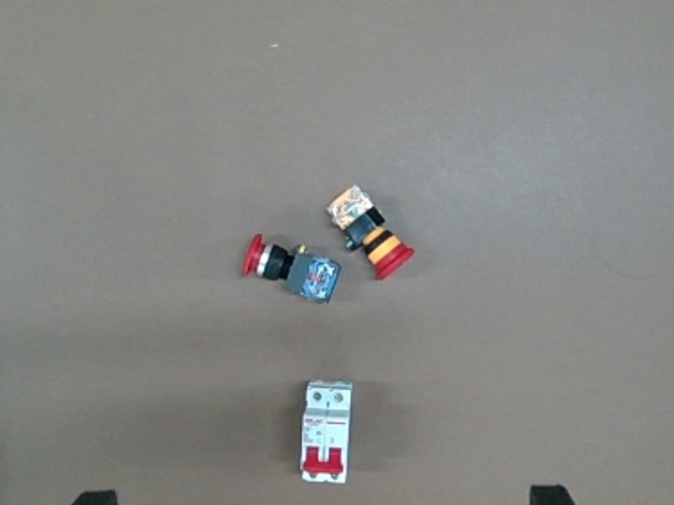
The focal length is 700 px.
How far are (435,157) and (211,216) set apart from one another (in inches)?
7.87

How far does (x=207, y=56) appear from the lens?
601mm

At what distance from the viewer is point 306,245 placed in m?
0.602

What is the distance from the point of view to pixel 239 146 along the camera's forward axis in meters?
0.602

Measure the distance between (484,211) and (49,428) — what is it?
0.424 metres

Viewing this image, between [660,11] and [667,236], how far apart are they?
0.193 meters

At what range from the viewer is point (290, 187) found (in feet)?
1.972

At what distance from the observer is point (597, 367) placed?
0.593m

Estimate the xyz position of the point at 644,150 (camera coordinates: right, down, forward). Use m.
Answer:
(0.264, -0.088, 0.584)

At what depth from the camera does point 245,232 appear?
60.5 centimetres

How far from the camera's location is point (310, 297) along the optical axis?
1.890 ft

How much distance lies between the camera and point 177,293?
1.999ft

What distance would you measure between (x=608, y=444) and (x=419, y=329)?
193 mm

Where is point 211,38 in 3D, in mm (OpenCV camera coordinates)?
(-108, -184, 601)

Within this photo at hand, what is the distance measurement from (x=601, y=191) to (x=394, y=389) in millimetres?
247

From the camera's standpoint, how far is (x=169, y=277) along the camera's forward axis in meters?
0.609

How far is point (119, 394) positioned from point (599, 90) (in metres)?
0.491

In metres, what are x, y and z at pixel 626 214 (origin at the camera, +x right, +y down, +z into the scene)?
(0.249, -0.033, 0.587)
